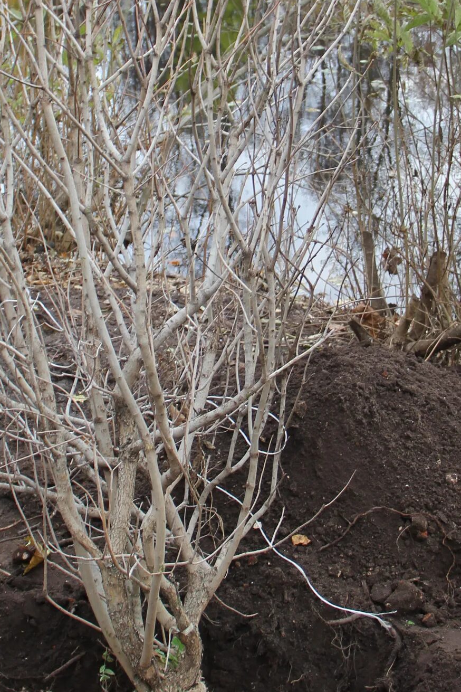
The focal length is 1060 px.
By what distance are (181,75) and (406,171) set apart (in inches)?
62.6

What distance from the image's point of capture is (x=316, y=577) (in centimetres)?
322

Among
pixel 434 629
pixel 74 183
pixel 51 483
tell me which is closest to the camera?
pixel 74 183

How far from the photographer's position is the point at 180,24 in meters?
3.07

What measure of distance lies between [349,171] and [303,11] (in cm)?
91

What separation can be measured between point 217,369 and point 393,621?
931mm

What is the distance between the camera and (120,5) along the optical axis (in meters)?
2.65

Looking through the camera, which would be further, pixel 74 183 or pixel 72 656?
pixel 72 656

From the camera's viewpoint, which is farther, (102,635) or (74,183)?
(102,635)

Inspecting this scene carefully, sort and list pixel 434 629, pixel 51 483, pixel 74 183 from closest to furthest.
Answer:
1. pixel 74 183
2. pixel 434 629
3. pixel 51 483

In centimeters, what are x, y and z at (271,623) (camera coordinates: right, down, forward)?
(12, 81, 318)

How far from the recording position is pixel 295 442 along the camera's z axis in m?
3.62

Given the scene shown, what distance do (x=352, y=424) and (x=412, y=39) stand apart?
1576 millimetres

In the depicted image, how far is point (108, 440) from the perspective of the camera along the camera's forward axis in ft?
8.40

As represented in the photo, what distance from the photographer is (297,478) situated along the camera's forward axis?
3.54 m

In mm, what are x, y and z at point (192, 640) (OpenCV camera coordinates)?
(-90, 714, 2669)

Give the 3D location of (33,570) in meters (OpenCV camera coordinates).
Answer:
(-0.59, 0.66, 3.25)

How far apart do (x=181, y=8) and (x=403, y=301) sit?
219cm

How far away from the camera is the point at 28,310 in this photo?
2264 mm

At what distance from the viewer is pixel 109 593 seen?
8.77 ft

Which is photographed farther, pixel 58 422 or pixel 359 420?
pixel 359 420

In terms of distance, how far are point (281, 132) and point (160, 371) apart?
3.35 feet

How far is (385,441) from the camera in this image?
347 centimetres
